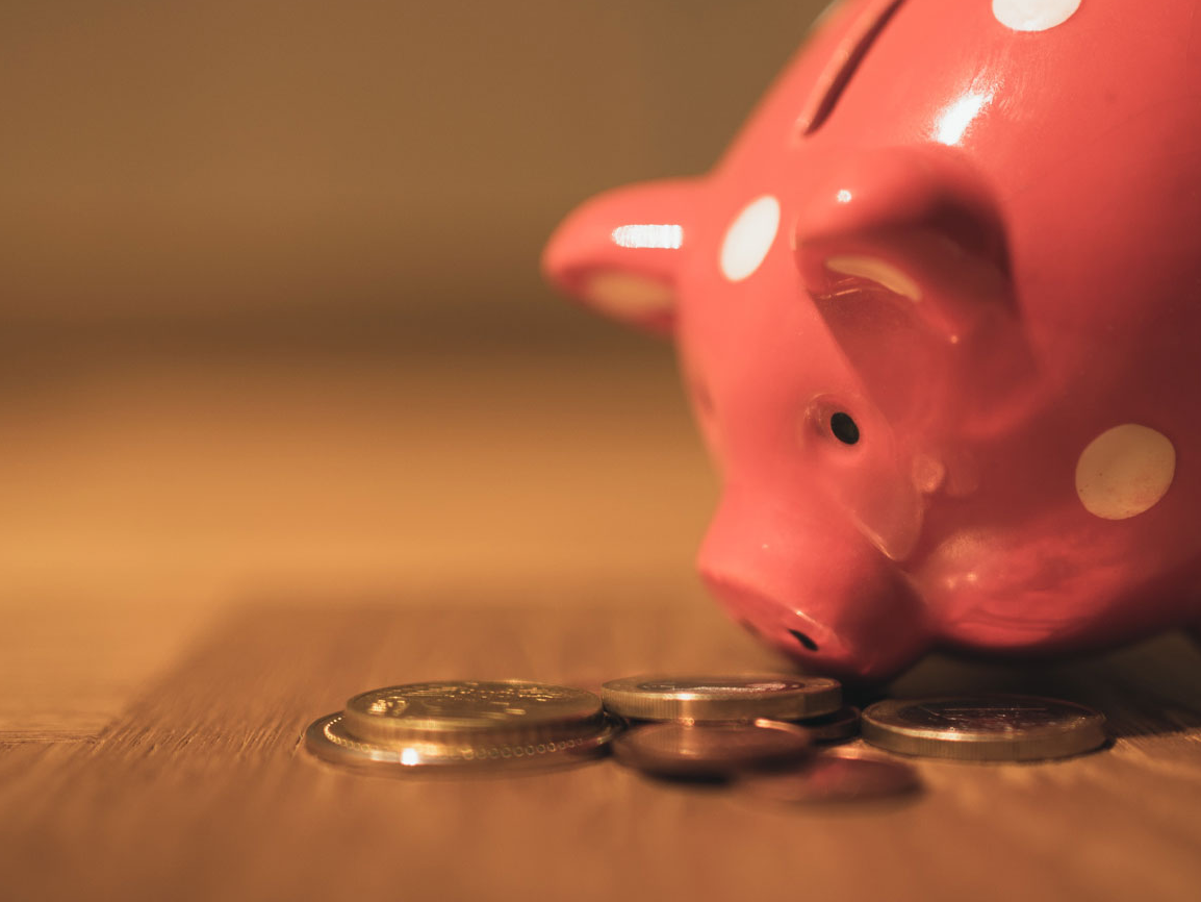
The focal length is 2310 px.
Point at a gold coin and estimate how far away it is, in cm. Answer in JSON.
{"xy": [454, 756], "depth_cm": 18.3}
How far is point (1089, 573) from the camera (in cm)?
20.0
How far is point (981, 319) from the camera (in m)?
0.191
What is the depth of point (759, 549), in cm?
20.2
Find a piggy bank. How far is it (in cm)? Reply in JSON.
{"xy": [1064, 282], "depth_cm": 19.0}
